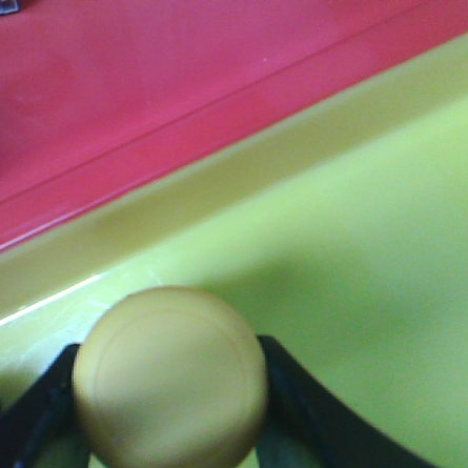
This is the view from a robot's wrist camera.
**Question:** Compared with the jaws, is the red tray at (96, 74) on the left or the right? Reply in plain English.
**Answer:** That's left.

**Question:** Looking at the gripper, is the yellow tray at (358, 210) off to its left or its right? Reply in plain English.
**Answer:** Confirmed: right.

**Question:** In the wrist image, what vertical offset does the red tray at (96, 74) have from the end effector's pointing axis, in cm? Reply in plain English.
**Answer:** The red tray at (96, 74) is 6.1 cm up.

